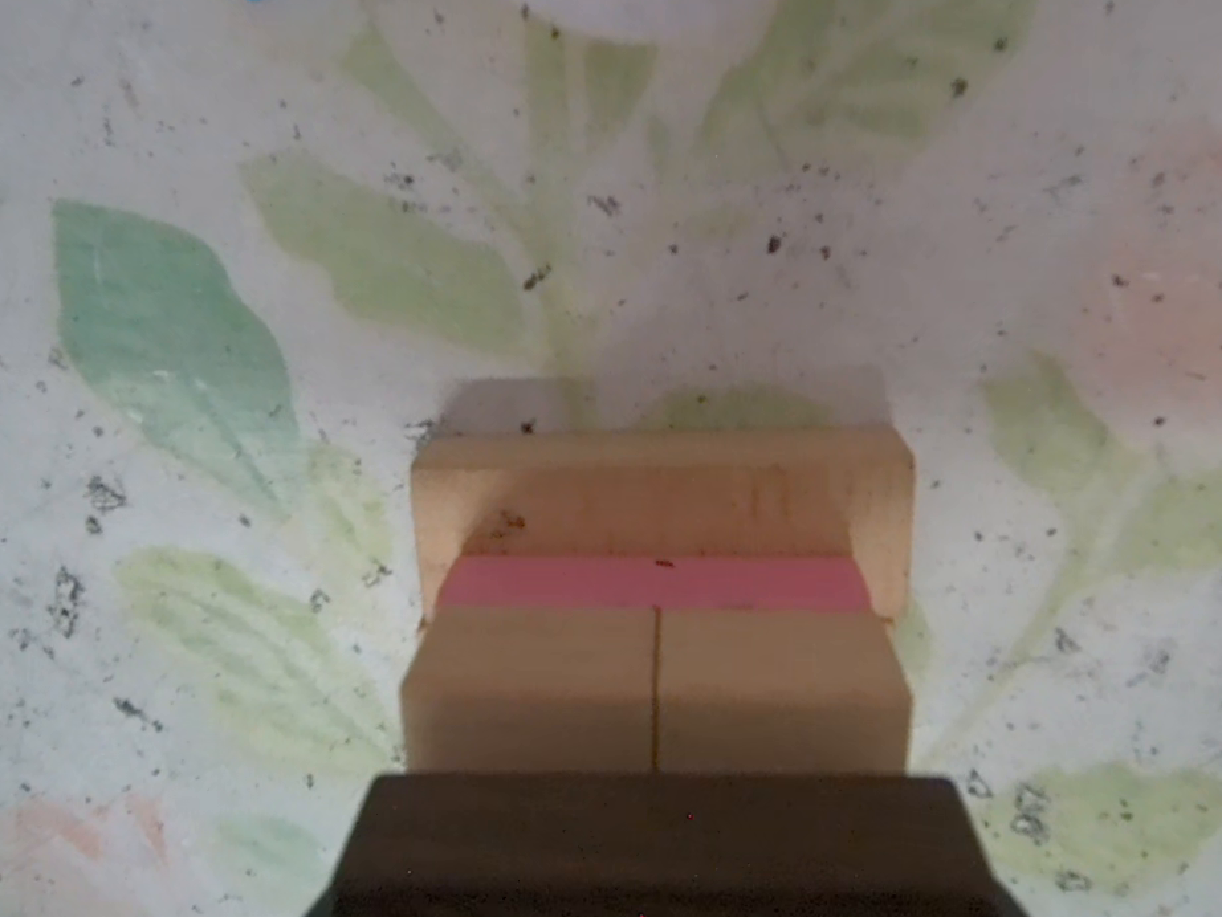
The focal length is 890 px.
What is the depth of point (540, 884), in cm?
7.8
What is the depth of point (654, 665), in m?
0.107
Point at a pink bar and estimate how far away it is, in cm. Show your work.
Position in the image: (491, 582)
Edge pixels: (444, 582), (864, 584)
Apparent size = √((864 − 444)² + (584 − 582)²) = 420 px
Physical size ≈ 5.9 cm
Depth = focal length × physical size ÷ apparent size = 890 × 5.9 ÷ 420 = 12.5 cm
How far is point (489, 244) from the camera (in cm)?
13.6
